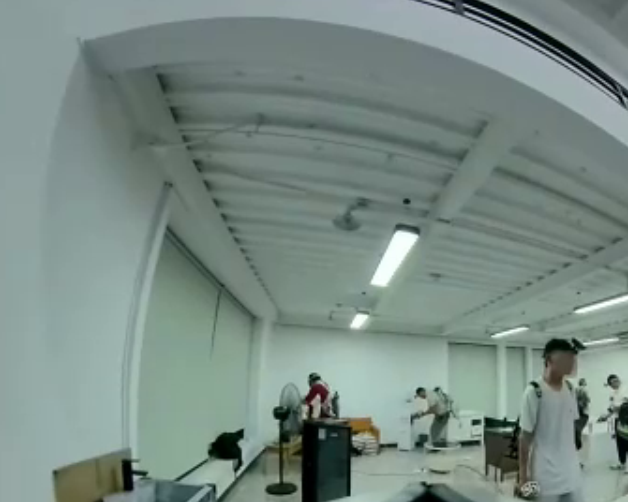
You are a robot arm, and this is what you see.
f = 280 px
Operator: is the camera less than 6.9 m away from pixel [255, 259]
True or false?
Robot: true
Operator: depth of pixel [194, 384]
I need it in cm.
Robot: 291.4 cm
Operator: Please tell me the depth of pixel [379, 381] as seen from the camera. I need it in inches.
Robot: 190.8 in
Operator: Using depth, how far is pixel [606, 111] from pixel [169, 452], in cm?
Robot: 398.9 cm
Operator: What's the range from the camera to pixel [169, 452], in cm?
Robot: 219.6 cm
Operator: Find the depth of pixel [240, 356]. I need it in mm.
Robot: 4589 mm
